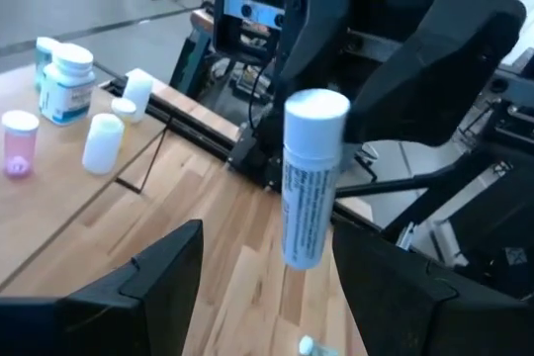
the small pink white-capped vial depth from viewpoint: 27.5 centimetres
the white jar seen at 68,84 long side: 9.3 centimetres
the white jar seen at 68,84 distance to camera: 35.3 centimetres
